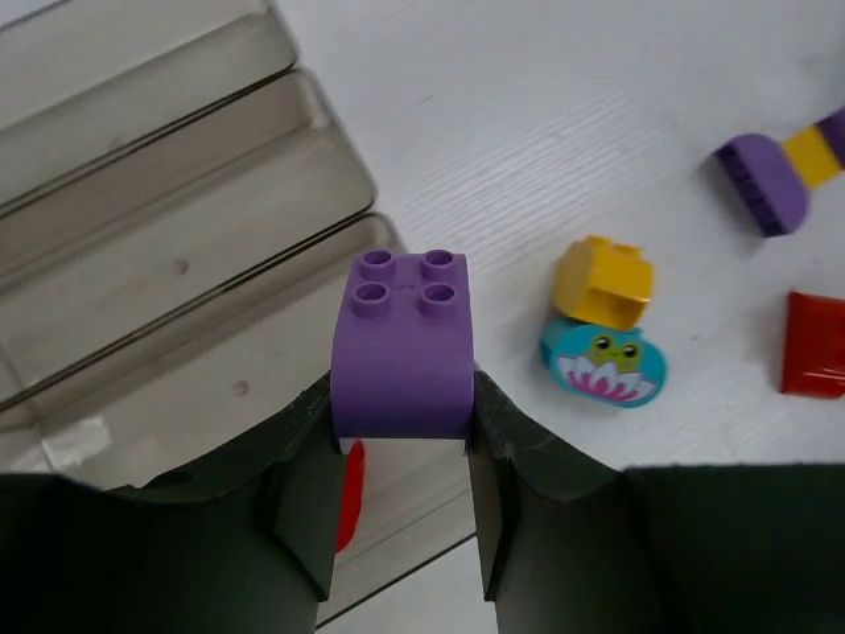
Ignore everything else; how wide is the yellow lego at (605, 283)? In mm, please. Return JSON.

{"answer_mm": 40}

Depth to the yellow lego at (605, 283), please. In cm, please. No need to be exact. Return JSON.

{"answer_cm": 25}

